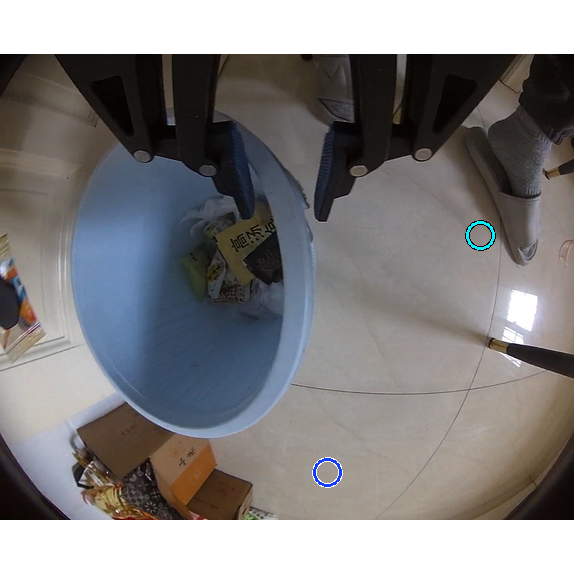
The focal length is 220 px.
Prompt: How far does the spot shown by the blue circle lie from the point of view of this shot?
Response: 34.9 centimeters

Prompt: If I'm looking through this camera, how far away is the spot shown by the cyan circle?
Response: 24.7 centimeters

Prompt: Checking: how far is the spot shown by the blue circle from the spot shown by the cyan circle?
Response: 53.1 centimeters

